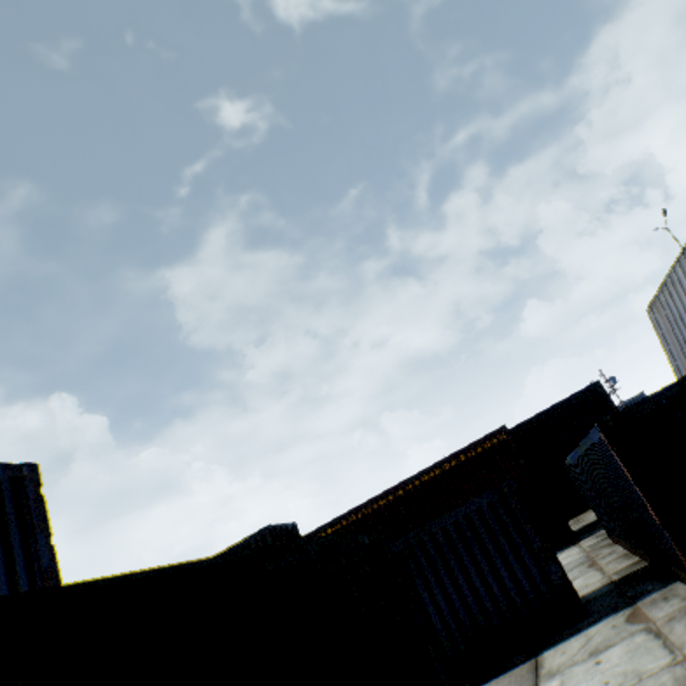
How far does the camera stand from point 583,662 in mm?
8956

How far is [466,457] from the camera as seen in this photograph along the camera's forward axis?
91.9ft

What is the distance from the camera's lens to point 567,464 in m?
19.8

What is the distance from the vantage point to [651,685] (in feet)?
22.2

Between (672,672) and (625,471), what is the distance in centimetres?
322

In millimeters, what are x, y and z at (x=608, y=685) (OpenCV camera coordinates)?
(3596, 4527, 7542)

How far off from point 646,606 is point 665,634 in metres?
2.00

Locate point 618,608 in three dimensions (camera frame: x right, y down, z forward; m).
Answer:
(5.41, 5.08, 10.80)

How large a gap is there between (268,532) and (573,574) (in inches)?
432

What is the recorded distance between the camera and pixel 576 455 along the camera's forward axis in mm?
15572

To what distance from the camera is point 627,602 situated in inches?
425

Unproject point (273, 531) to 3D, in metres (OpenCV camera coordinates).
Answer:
(-2.43, 7.06, 22.44)

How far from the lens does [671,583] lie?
10.4m

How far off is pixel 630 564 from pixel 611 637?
18.1 ft

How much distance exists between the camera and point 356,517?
2910 cm

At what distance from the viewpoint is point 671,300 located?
40299mm
